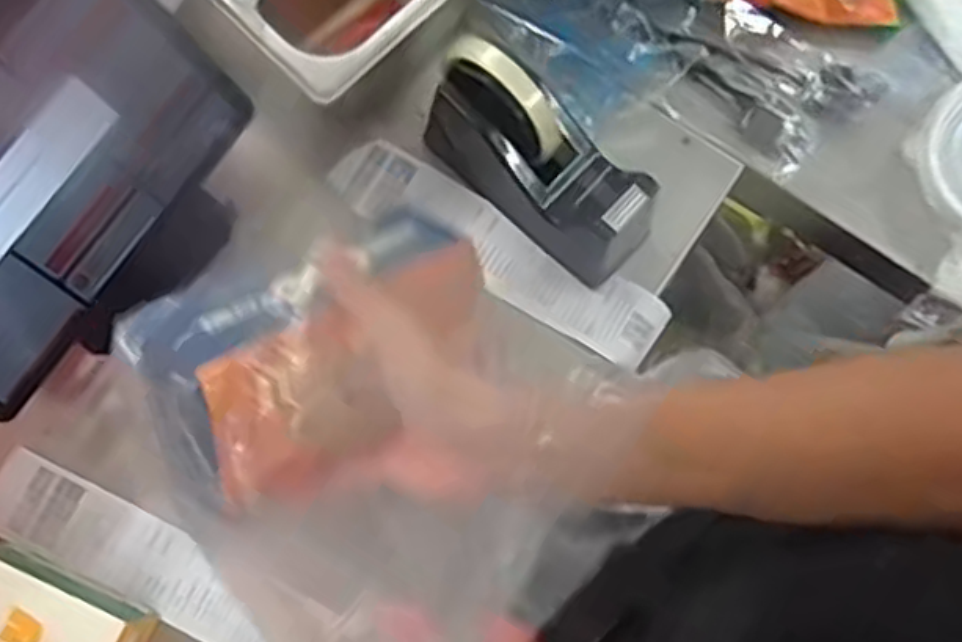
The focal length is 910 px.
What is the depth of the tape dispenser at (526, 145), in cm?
56.8
